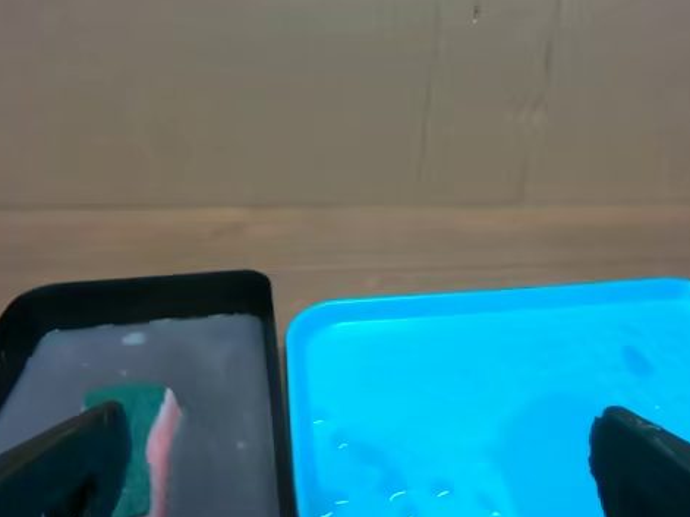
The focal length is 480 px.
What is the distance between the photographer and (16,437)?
289mm

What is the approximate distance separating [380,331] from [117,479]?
0.306 meters

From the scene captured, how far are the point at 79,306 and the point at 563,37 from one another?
57.9 cm

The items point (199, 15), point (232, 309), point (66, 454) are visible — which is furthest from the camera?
point (199, 15)

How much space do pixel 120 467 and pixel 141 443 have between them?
0.622 ft

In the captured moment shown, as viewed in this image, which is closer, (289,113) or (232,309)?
(232,309)

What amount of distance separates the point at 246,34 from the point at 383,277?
0.307 m

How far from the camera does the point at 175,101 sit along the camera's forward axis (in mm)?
549

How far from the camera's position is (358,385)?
1.100 ft

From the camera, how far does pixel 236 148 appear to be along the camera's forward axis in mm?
580

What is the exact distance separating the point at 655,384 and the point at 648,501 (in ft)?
1.056

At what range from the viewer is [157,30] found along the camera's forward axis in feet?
1.686

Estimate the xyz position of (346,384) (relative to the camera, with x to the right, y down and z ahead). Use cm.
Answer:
(0.1, 8.9, 33.7)

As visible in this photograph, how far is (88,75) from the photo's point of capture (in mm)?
528

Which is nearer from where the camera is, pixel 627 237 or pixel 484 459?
pixel 484 459

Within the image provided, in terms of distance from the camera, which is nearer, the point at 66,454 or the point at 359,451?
the point at 66,454

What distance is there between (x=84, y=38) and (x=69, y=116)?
88mm

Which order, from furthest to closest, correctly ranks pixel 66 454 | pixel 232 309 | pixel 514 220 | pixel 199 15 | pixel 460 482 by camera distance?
pixel 514 220 → pixel 199 15 → pixel 232 309 → pixel 460 482 → pixel 66 454

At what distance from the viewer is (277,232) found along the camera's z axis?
1.800 feet

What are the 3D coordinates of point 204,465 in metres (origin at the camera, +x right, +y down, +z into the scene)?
(-0.081, 0.119, 0.276)

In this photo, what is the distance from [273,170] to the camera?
596 millimetres

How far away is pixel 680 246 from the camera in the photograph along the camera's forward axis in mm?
542

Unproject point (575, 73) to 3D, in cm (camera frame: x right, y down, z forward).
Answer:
(28.3, -22.7, 57.2)
